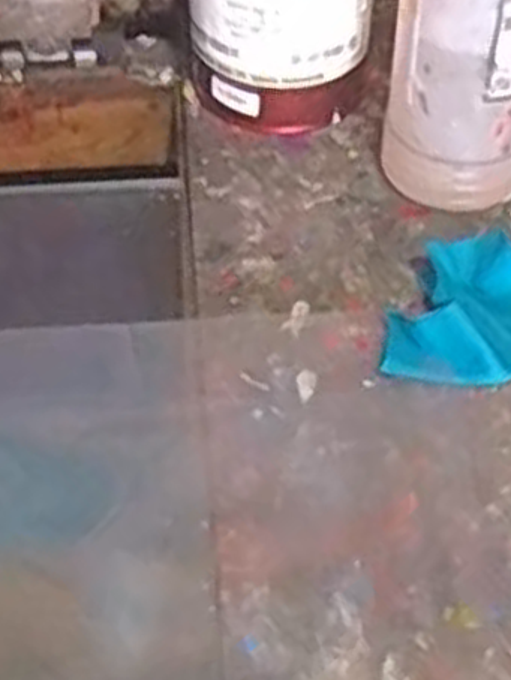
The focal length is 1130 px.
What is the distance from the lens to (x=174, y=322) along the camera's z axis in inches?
23.10

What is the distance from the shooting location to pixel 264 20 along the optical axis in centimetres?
63.8

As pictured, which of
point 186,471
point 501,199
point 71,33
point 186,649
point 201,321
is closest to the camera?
point 186,649

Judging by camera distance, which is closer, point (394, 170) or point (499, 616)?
point (499, 616)

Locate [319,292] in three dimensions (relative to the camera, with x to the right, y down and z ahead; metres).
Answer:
(0.034, -0.025, 0.601)

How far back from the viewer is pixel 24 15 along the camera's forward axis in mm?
705

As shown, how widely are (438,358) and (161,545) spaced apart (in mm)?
166

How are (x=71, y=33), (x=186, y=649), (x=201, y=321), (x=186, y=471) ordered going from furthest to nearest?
(x=71, y=33) → (x=201, y=321) → (x=186, y=471) → (x=186, y=649)

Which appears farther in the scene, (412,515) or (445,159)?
(445,159)

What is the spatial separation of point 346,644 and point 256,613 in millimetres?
41

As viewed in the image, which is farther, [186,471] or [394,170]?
[394,170]

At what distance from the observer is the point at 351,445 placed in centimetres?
53.9

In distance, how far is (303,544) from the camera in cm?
50.0

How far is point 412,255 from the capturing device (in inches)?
24.43

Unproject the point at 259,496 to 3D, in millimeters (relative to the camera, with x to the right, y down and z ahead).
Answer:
(2, 72, 518)

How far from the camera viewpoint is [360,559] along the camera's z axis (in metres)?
0.496

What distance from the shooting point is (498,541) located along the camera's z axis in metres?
0.500

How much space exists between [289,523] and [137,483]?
0.074 metres

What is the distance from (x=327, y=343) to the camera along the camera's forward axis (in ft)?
1.897

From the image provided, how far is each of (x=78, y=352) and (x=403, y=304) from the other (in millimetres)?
171

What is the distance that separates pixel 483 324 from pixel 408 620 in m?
0.164

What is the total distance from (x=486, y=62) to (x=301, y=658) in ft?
0.998

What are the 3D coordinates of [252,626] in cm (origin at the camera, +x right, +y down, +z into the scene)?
(-0.1, 12.2, 47.6)
